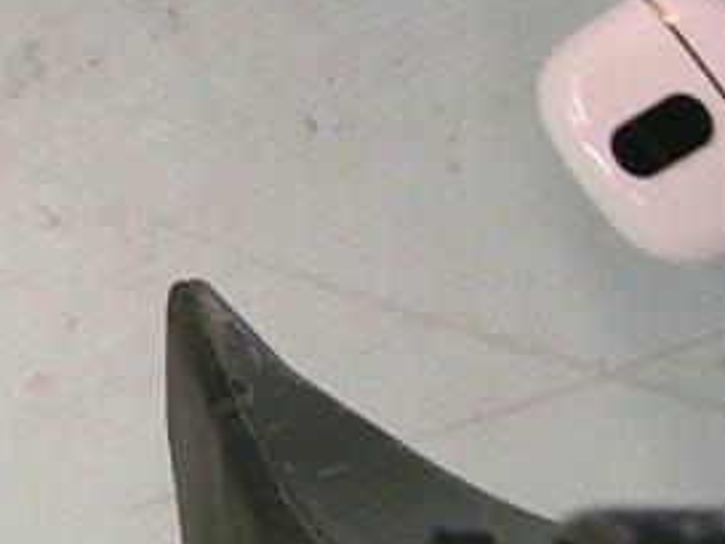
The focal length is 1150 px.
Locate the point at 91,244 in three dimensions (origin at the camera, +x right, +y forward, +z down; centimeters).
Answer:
(-6.7, 28.0, -0.7)

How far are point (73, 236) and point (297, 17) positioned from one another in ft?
0.25

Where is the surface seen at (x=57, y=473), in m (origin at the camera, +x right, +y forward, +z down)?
(-0.076, 0.286, 0.051)

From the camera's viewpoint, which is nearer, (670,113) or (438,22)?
(670,113)

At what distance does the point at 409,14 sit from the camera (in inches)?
10.57

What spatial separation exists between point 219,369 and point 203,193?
16.9 cm

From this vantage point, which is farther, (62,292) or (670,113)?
(62,292)

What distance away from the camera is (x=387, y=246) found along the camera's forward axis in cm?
27.3

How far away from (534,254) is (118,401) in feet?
0.34

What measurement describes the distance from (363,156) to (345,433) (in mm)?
180

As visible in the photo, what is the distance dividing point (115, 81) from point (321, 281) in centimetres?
6.9

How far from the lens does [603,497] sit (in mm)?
273

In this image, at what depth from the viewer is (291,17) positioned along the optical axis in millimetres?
271

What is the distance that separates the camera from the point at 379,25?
0.883ft

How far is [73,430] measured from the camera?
11.19 inches

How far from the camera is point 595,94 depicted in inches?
9.72

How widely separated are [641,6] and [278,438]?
177 mm

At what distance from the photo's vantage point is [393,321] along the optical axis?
0.900 ft

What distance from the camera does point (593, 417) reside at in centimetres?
27.2

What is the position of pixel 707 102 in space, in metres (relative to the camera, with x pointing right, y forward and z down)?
(0.064, 0.241, -0.033)
